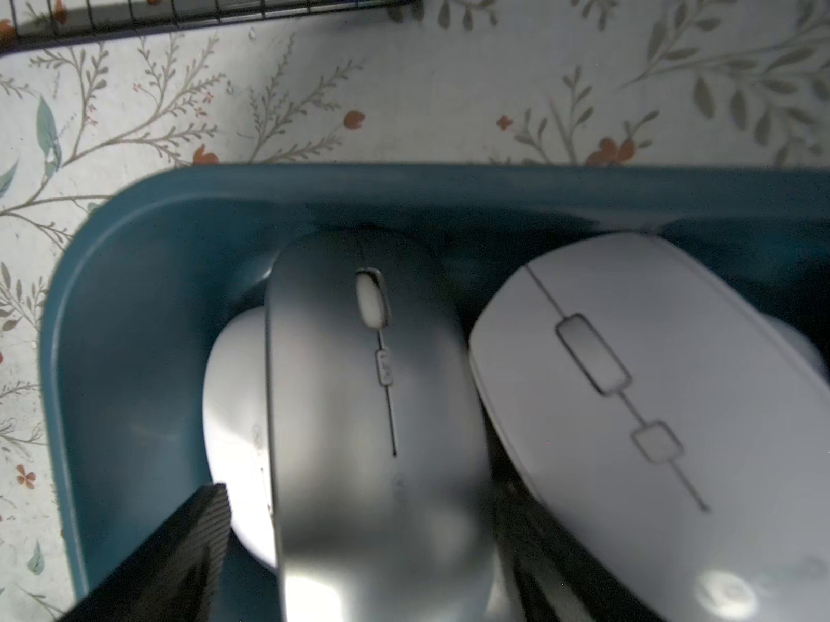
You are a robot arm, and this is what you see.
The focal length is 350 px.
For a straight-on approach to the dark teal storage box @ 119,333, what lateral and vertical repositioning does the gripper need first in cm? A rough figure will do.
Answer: 6 cm left / 4 cm up
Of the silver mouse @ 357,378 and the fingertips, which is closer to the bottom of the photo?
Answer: the fingertips
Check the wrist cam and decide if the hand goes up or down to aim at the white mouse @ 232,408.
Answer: up
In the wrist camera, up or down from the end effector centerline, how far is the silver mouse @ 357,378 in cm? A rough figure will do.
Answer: 3 cm up
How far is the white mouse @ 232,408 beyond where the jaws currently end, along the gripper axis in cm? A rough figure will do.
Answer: around 2 cm
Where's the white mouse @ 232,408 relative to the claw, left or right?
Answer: left
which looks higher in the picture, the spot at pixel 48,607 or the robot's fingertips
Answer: the robot's fingertips
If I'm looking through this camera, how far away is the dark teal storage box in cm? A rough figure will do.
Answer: around 9 cm
